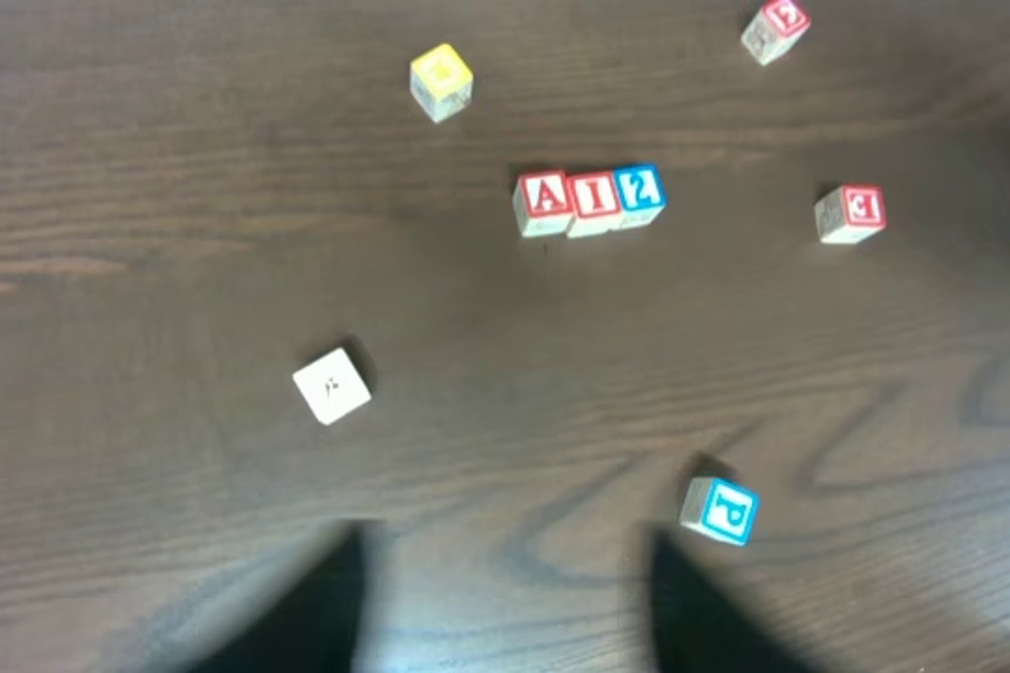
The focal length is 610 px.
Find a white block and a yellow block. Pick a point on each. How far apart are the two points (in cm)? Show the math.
White block: pixel (330, 382), depth ≈ 33.4 cm
Yellow block: pixel (442, 68), depth ≈ 38.7 cm
Offset in the image plane ≈ 20.5 cm
Depth offset = 38.7 - 33.4 = 5.3 cm
Total distance = sqrt(offset in the image plane^2 + depth offset^2) = sqrt(20.5^2 + 5.3^2) = 21.2 cm
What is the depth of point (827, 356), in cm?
41.2
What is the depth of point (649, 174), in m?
0.390
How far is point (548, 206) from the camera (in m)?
0.375
